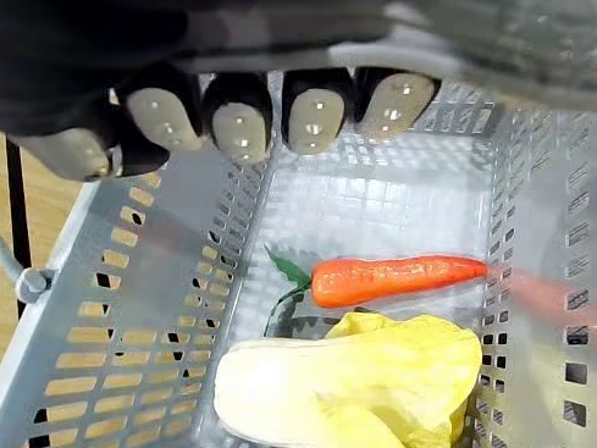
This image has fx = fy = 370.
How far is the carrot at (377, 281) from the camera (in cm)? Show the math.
Actual span ≈ 12.5 cm
Endpoints: (312, 284), (474, 278)
Apparent span = √((474 − 312)² + (284 − 278)²) = 162 px
Depth = focal length × actual span ÷ apparent span = 370 × 12.5 ÷ 162 = 28.5 cm
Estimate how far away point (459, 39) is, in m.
0.061
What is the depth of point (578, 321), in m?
0.143
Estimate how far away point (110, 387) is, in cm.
23.5
